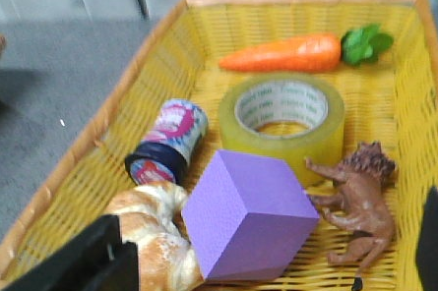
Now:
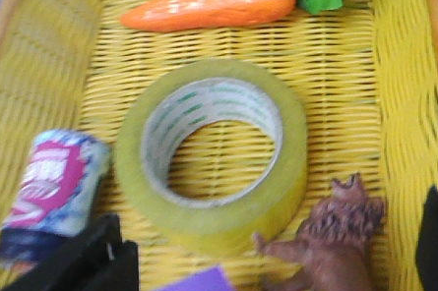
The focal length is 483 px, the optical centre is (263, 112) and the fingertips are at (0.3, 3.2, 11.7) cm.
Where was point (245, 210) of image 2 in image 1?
[302, 141]
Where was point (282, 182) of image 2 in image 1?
[327, 130]
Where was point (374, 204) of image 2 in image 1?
[388, 159]
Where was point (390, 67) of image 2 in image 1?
[404, 95]
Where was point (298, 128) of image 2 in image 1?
[338, 108]
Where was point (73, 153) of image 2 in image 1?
[188, 112]
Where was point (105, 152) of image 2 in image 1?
[206, 122]
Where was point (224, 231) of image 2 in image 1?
[287, 151]
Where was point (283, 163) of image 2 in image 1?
[328, 122]
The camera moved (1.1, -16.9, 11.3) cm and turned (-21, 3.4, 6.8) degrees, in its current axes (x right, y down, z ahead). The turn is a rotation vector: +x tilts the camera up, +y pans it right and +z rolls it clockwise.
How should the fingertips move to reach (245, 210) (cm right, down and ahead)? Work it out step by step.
Same point in image 1: (302, 141)
Lens distortion: small
Without the rotation = (302, 141) rotated by (21, -3.4, -6.8) degrees = (267, -44)
Disparity in y = -44 - 210 = -254 px
Pixels from centre = -44 - 112 = -156 px
Depth = (focal length × move down - pixels from centre × move ahead) / disparity = (483 × (-16.9) - (-156) × 11.3) / (-254) = (-8162.7 - (-1762.8)) / (-254) = -6399.9 / (-254) = 25.2 cm
Right of the camera = (x - centre x) × depth / focal length = (245 - 263) × 25.2 / 483 = -0.9 cm
Down from the camera = (y - centre y) × depth / focal length = (210 - 112) × 25.2 / 483 = 5.1 cm
Offset = (right, down, depth) - fingertips = (-0.9, 5.1, 25.2) - (0.3, 3.2, 11.7) = (-1.2, 1.9, 13.5) cm
Would closing now pinch that exact spot? no
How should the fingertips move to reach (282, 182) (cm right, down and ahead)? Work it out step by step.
Same point in image 1: (327, 130)
Lens distortion: small
Without the rotation = (327, 130) rotated by (21, -3.4, -6.8) degrees = (291, -59)
Disparity in y = -59 - 182 = -241 px
Pixels from centre = -59 - 112 = -171 px
Depth = (focal length × move down - pixels from centre × move ahead) / disparity = (483 × (-16.9) - (-171) × 11.3) / (-241) = (-8162.7 - (-1932.3)) / (-241) = -6230.4 / (-241) = 25.9 cm
Right of the camera = (x - centre x) × depth / focal length = (282 - 263) × 25.9 / 483 = 1.0 cm
Down from the camera = (y - centre y) × depth / focal length = (182 - 112) × 25.9 / 483 = 3.8 cm
Offset = (right, down, depth) - fingertips = (1.0, 3.8, 25.9) - (0.3, 3.2, 11.7) = (0.7, 0.6, 14.2) cm
Would closing now pinch that exact spot? no
